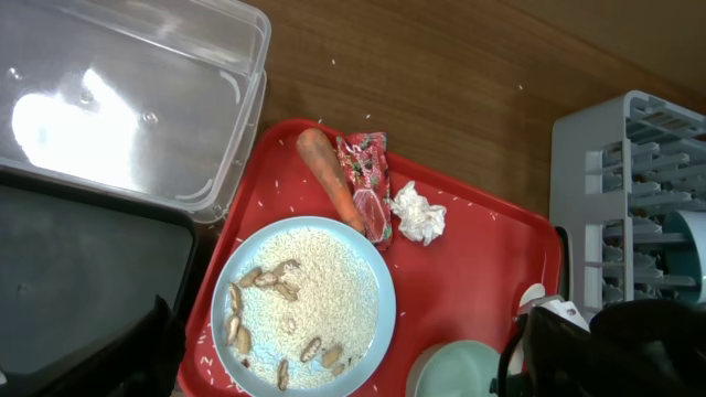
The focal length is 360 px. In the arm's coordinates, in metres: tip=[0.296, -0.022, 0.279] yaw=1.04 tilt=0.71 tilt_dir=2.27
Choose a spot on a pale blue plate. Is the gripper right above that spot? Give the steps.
Pale blue plate: at (354, 376)
Where the gripper would land: (274, 288)
Gap right in the picture ≈ 0.085 m
Gap up in the picture ≈ -0.089 m
Picture right, in the arm's axes = (cos(yaw), sin(yaw)) = (cos(1.04), sin(1.04)) = (0.506, 0.862)
Picture up, in the arm's axes = (-sin(yaw), cos(yaw)) = (-0.862, 0.506)
Move = gap right × picture right + gap up × picture up = 0.085 × (0.506, 0.862) + (-0.089) × (-0.862, 0.506) = (0.120, 0.028) m
New position = tip + move = (0.296, -0.022) + (0.120, 0.028) = (0.416, 0.006) m
Length of the move = √(0.120² + 0.028²) = 0.123 m
Lined up (within 0.02 m)? 0.123 ≥ 0.02, so no
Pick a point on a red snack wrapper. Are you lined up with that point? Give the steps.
Red snack wrapper: at (361, 147)
Where the gripper would land: (274, 288)
Gap right in the picture ≈ 0.086 m
Gap up in the picture ≈ 0.152 m
Picture right, in the arm's axes = (cos(yaw), sin(yaw)) = (cos(1.04), sin(1.04)) = (0.506, 0.862)
Picture up, in the arm's axes = (-sin(yaw), cos(yaw)) = (-0.862, 0.506)
Move = gap right × picture right + gap up × picture up = 0.086 × (0.506, 0.862) + 0.152 × (-0.862, 0.506) = (-0.088, 0.151) m
New position = tip + move = (0.296, -0.022) + (-0.088, 0.151) = (0.208, 0.129) m
Length of the move = √((-0.088)² + 0.151²) = 0.175 m
Lined up (within 0.02 m)? 0.175 ≥ 0.02, so no
